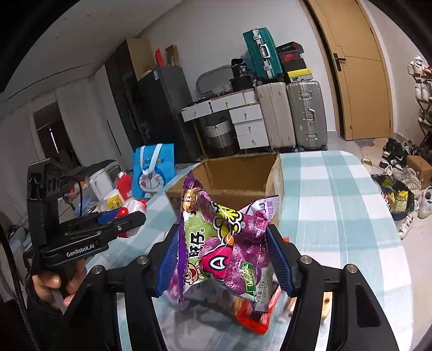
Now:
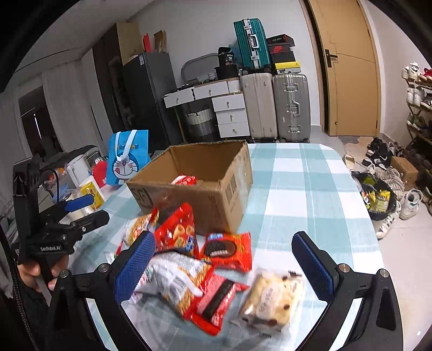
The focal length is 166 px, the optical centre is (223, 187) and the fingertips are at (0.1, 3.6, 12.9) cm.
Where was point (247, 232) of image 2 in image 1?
[286, 236]
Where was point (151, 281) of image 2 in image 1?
[201, 288]
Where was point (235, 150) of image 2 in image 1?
[270, 162]
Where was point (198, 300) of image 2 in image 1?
[247, 303]
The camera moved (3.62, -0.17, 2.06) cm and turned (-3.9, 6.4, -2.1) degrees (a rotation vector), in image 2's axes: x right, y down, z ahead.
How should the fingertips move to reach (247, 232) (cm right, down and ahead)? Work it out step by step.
In image 1: (286, 236)
Lens distortion: too large to triangulate
Depth by eye ≈ 26.4 cm
Right of the camera ≈ 4.0 cm
Down from the camera ≈ 7.4 cm
From the fingertips = (right, down, depth) − fingertips = (4.0, 7.4, 26.4) − (0.1, 3.6, 12.9) = (3.9, 3.8, 13.5) cm
Between the fingers? no
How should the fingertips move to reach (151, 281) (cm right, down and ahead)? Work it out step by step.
In image 1: (201, 288)
Lens distortion: too large to triangulate
Depth by eye ≈ 16.7 cm
Right of the camera ≈ -9.0 cm
Down from the camera ≈ 11.7 cm
From the fingertips = (right, down, depth) − fingertips = (-9.0, 11.7, 16.7) − (0.1, 3.6, 12.9) = (-9.1, 8.1, 3.8) cm
Between the fingers? no
